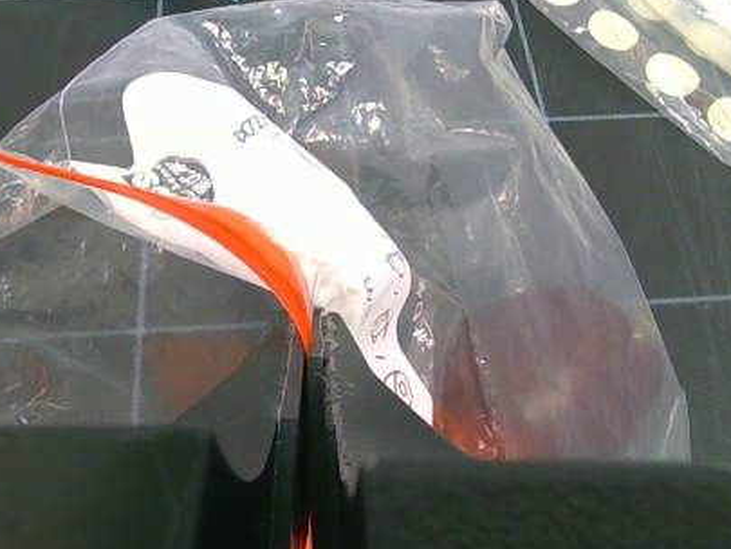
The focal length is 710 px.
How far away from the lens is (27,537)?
0.101 feet

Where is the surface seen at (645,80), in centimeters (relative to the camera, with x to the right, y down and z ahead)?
(15.3, -10.7, 39.4)

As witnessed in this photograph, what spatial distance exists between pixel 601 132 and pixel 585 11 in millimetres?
83

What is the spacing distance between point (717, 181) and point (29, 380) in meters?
0.345

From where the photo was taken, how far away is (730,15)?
1.321ft

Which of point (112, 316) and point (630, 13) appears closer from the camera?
point (112, 316)

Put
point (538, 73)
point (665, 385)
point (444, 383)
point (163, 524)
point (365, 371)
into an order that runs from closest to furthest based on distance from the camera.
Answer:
1. point (163, 524)
2. point (365, 371)
3. point (444, 383)
4. point (665, 385)
5. point (538, 73)

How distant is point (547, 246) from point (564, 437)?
0.083 metres

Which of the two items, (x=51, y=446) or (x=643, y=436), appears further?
(x=643, y=436)

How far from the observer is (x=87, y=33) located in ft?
1.267

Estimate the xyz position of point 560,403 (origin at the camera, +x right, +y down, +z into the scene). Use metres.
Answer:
(0.081, 0.054, 0.302)

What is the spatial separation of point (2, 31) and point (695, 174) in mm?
386

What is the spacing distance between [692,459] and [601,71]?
0.211m

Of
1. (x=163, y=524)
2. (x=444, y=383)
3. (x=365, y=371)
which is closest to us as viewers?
(x=163, y=524)

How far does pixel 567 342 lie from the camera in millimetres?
313

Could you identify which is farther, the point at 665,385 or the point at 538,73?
the point at 538,73

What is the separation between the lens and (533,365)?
306mm

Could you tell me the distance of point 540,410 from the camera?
30.0cm

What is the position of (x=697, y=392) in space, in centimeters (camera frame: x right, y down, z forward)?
(14.5, 5.1, 31.9)

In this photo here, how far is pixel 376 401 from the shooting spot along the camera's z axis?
0.321 feet

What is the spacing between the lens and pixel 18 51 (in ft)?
1.239

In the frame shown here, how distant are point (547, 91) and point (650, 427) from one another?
7.29 inches

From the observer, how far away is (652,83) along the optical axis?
0.392m
